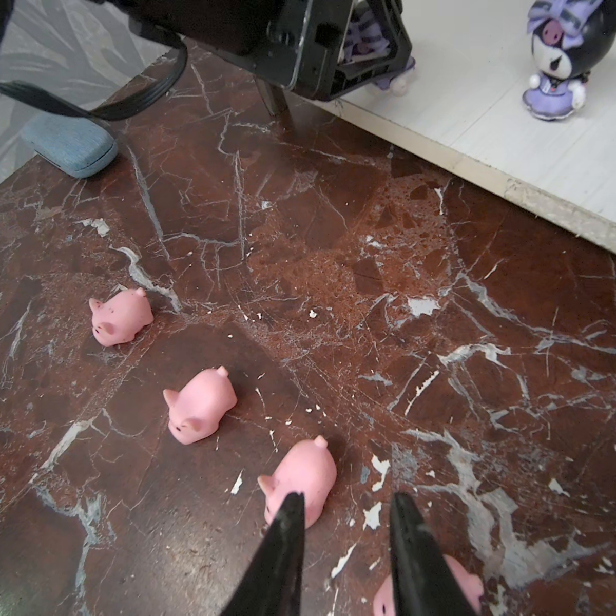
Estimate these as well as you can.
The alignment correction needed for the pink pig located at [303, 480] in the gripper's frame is 1.8 cm left and 6.7 cm down.
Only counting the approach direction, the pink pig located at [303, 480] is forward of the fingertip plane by 6.3 cm.
